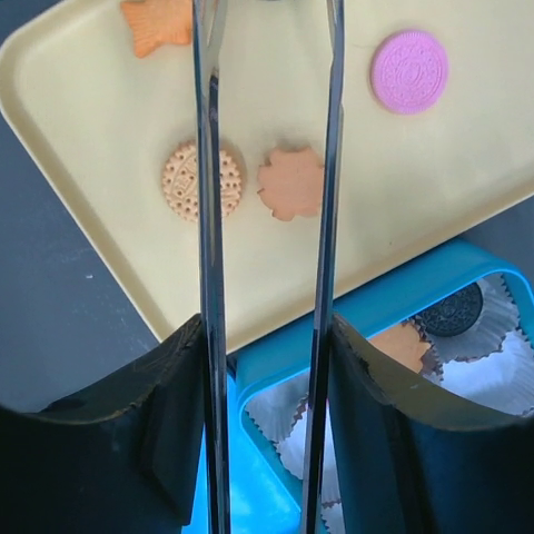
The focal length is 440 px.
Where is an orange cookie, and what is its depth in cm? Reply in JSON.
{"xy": [158, 22], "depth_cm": 22.9}
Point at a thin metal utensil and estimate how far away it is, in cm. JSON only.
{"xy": [314, 401], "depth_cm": 13.6}
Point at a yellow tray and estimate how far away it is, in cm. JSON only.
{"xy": [98, 114], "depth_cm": 25.1}
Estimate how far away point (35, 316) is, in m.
0.289
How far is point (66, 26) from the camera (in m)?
0.235
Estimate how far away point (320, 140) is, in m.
0.262
